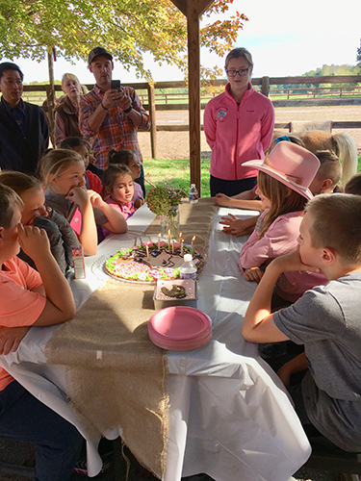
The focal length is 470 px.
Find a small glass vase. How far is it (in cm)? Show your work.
Pixel: (170, 223)
Edges: (167, 238), (172, 206)
Span in pixels = √((172 - 167)² + (238 - 206)²) = 32 px
Real span ≈ 14.4 cm
Distance = focal length × real span / span in pixels = 470 × 14.4 / 32 = 211.5 cm
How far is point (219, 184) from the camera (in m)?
3.29
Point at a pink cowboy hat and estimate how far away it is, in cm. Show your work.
Pixel: (290, 166)
Edges: (244, 162), (314, 175)
Span in pixels = √((314 - 244)² + (175 - 162)²) = 71 px
Real span ≈ 28.2 cm
Distance = focal length × real span / span in pixels = 470 × 28.2 / 71 = 186.7 cm
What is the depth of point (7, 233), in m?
1.54
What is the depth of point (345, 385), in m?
1.40
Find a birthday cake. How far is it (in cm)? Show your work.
Pixel: (150, 262)
Edges: (105, 266), (202, 257)
Span in pixels = √((202 - 105)² + (266 - 257)²) = 97 px
Real span ≈ 39.6 cm
Distance = focal length × real span / span in pixels = 470 × 39.6 / 97 = 191.9 cm
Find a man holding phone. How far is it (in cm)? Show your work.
Pixel: (111, 112)
Edges: (99, 47), (142, 186)
Span in pixels = √((142 - 99)² + (186 - 47)²) = 145 px
Real span ≈ 101.0 cm
Distance = focal length × real span / span in pixels = 470 × 101.0 / 145 = 327.4 cm
